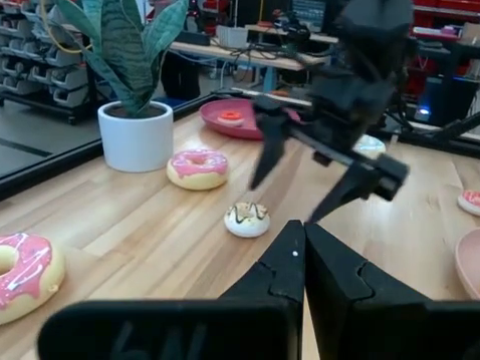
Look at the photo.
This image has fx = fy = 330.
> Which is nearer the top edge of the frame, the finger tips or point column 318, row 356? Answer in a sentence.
The finger tips are closer to the top edge than point column 318, row 356.
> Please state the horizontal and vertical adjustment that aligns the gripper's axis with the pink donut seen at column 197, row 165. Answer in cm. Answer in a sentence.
You'd move 11.1 centimetres to the left and 6.7 centimetres down.
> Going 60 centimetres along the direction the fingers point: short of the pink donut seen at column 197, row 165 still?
no
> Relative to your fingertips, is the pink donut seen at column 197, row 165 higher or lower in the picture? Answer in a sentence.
In the picture, the pink donut seen at column 197, row 165 appears higher than the fingertips.
